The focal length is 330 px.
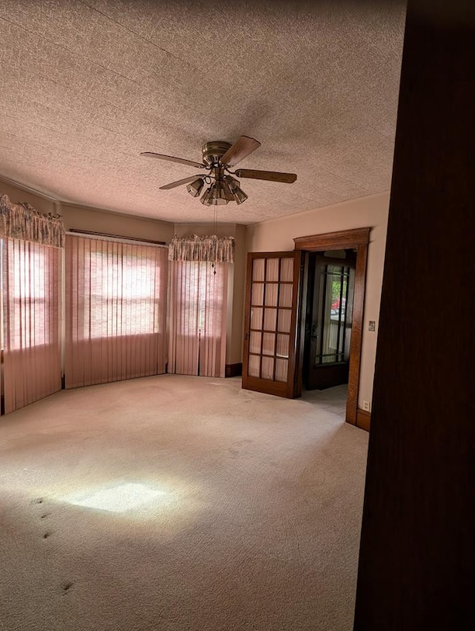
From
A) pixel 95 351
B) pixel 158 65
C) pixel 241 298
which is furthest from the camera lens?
pixel 241 298

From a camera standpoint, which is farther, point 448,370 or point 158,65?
point 158,65

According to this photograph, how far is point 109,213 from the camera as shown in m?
4.70

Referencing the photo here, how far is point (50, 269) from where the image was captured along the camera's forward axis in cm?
408

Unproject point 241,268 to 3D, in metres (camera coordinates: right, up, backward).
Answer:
(0.07, 0.80, -5.50)

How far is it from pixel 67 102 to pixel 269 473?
294 centimetres

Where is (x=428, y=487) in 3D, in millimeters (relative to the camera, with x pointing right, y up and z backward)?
(322, -290, -560)

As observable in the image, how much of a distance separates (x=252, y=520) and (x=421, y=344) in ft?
6.60

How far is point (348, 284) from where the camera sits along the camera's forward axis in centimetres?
548

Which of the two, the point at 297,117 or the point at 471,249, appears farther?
the point at 297,117

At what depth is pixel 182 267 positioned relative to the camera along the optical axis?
540cm

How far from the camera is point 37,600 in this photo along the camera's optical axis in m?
1.53

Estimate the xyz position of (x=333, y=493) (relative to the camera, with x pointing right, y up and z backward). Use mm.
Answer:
(707, -1311, -2443)

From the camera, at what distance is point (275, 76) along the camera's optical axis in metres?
1.62

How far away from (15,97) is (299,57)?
5.37ft

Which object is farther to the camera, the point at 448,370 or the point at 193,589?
the point at 193,589

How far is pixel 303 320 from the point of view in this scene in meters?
4.59

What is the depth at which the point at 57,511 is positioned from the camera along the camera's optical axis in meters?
2.12

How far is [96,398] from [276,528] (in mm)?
3019

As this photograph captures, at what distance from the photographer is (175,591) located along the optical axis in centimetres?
161

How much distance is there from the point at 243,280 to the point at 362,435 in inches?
120

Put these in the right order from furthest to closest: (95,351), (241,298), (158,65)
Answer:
(241,298)
(95,351)
(158,65)

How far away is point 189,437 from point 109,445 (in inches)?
29.4
